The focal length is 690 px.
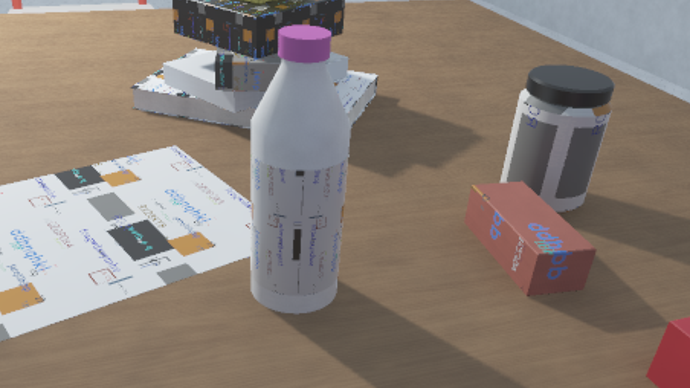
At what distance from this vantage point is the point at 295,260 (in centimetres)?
43.6

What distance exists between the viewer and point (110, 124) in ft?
2.354

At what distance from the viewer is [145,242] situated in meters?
0.520

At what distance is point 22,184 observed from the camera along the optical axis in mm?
588

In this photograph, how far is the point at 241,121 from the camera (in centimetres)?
73.2

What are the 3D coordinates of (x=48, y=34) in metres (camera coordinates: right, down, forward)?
(-0.427, -0.227, 0.988)

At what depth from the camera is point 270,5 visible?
0.714 m

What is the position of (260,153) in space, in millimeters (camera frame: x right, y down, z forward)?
(-51, -24, 414)

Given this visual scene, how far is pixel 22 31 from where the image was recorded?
3.258 ft

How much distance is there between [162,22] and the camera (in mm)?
1082

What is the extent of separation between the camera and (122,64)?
0.890 meters
